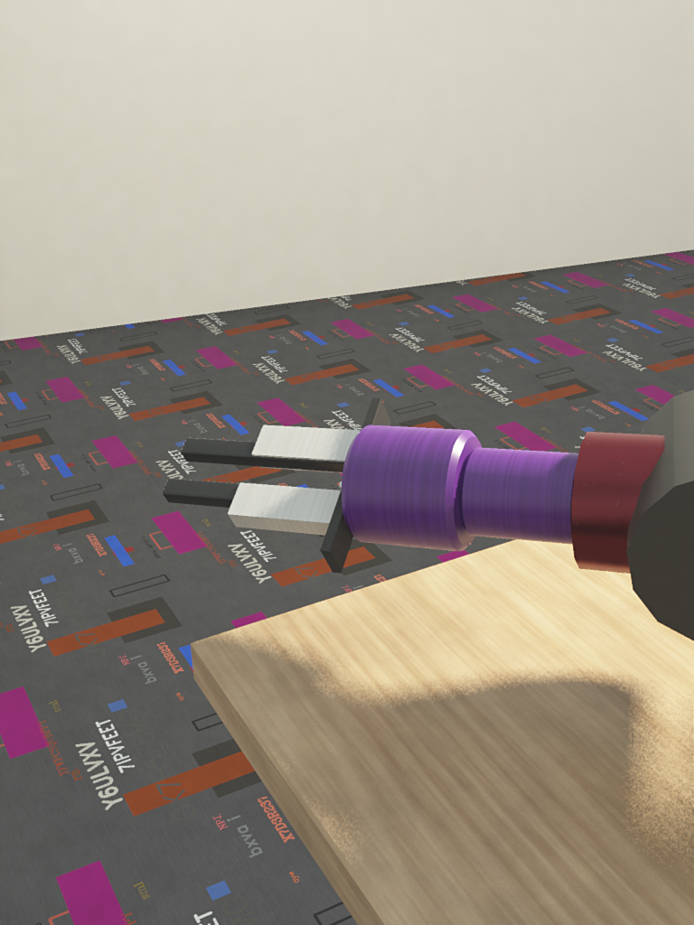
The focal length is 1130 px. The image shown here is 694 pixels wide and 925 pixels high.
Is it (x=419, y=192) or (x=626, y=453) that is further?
(x=419, y=192)

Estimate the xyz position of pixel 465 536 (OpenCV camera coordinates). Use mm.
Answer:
(64, 40, 613)

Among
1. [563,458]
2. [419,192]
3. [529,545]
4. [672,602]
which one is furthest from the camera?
[419,192]

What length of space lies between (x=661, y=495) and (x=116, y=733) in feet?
4.134

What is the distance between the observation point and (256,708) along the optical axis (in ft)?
2.012

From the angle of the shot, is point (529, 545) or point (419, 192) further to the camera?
point (419, 192)

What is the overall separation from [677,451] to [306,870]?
1.007m

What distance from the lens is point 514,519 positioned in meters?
0.585

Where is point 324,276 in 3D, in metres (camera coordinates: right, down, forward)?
(-0.064, -0.539, 3.288)

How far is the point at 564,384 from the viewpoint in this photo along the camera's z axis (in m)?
2.700

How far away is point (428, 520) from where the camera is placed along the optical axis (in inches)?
23.42

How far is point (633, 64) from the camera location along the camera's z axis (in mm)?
3307

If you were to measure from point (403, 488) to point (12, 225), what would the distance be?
2.603 m

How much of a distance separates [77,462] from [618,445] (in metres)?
1.966

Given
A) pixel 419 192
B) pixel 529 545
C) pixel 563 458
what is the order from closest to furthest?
pixel 563 458
pixel 529 545
pixel 419 192

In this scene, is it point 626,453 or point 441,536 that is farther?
point 441,536

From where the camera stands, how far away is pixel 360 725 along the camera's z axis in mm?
598

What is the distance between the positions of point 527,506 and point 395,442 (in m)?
0.080

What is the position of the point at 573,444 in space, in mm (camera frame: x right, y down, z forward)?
(481, -37, 2409)

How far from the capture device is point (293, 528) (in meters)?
0.639

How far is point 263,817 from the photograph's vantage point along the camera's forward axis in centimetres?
146.8

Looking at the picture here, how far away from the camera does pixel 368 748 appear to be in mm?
582

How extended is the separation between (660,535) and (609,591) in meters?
0.189
